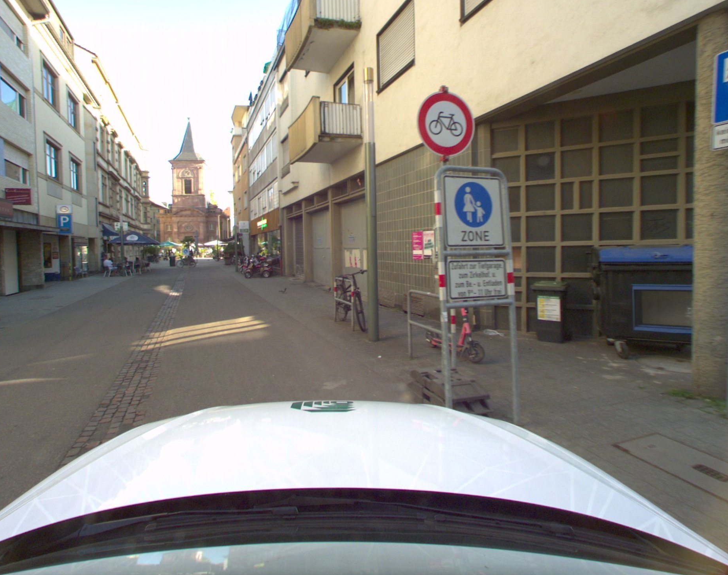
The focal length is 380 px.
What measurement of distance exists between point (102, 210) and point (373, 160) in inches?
1177

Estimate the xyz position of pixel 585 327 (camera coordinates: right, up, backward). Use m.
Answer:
(3.48, -0.59, -6.69)

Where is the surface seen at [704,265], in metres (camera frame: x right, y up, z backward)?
(4.03, 0.30, -5.14)

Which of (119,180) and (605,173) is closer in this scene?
(605,173)

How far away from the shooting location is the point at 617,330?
5.51 metres

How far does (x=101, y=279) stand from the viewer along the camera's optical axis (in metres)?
20.7

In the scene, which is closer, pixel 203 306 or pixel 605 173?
pixel 605 173

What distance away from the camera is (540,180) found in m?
6.58

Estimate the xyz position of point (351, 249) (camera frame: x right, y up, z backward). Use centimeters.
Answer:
(-54, 131, -1306)

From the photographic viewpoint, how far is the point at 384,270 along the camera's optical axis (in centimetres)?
1002

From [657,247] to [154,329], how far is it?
860cm

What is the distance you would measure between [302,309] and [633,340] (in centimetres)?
658

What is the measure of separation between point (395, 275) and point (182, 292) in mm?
9933

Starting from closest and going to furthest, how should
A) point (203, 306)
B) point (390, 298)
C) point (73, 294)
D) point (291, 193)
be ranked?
1. point (390, 298)
2. point (203, 306)
3. point (73, 294)
4. point (291, 193)

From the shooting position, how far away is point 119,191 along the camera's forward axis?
113ft

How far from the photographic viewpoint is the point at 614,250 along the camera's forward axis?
553 cm

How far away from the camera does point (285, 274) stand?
20.5 metres

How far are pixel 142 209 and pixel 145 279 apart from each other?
119ft

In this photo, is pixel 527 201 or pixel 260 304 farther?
pixel 260 304

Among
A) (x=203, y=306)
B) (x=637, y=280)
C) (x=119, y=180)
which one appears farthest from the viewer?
(x=119, y=180)

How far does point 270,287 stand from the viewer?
1553 cm

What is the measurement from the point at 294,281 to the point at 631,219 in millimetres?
13571

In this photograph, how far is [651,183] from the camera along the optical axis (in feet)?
20.2
